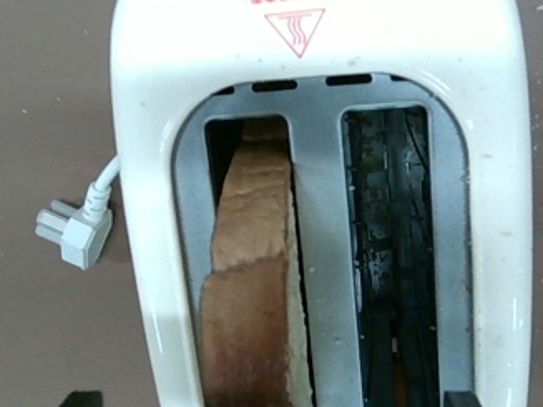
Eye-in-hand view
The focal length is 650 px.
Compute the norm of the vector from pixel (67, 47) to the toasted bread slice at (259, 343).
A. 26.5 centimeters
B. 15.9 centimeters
A
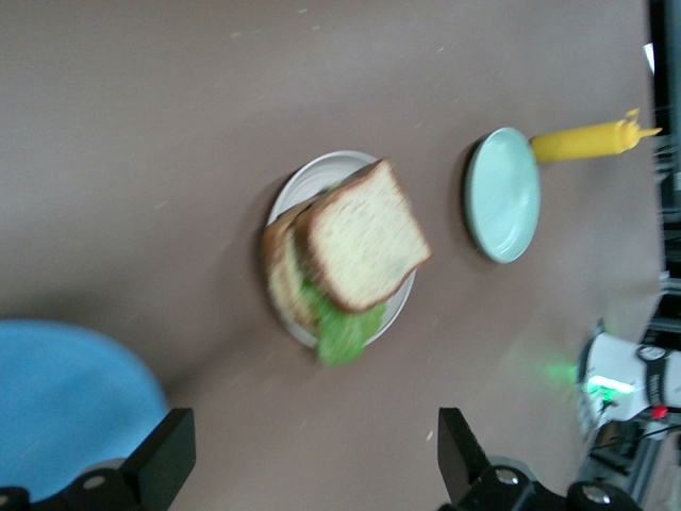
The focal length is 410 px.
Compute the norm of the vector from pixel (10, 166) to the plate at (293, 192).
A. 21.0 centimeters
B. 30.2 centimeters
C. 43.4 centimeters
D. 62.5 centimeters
A
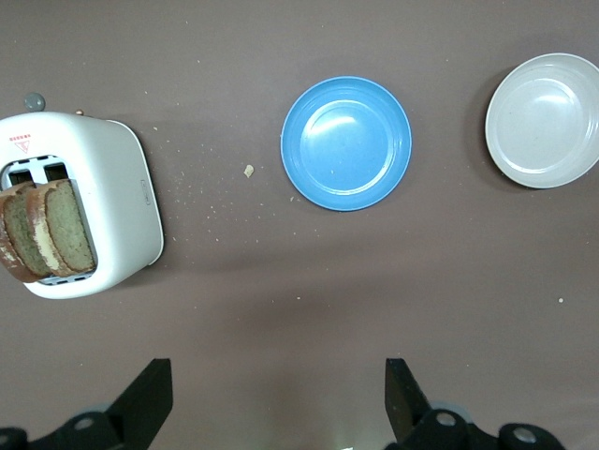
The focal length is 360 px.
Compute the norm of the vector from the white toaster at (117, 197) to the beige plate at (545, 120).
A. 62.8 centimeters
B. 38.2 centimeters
A
